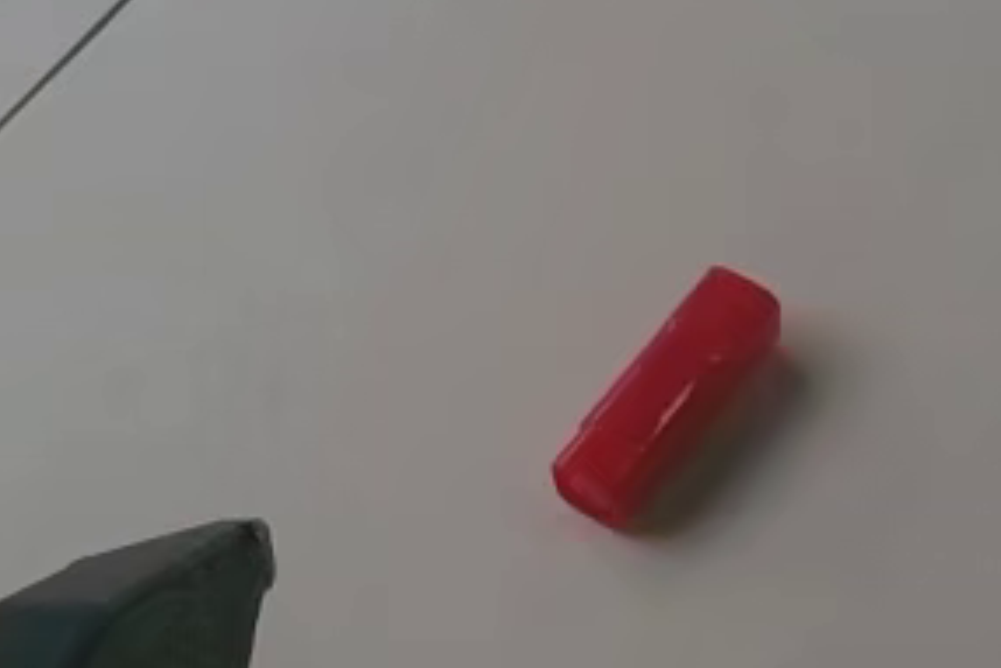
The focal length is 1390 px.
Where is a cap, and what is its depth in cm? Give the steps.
Location: (670, 393)
Edge pixels: (580, 508), (761, 285)
Apparent size = √((761 - 580)² + (508 - 285)²) = 287 px
Real size ≈ 3.3 cm
Depth = focal length × real size / apparent size = 1390 × 3.3 / 287 = 16.0 cm
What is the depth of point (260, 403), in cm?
15.8
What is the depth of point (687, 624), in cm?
14.3
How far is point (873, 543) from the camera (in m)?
0.147
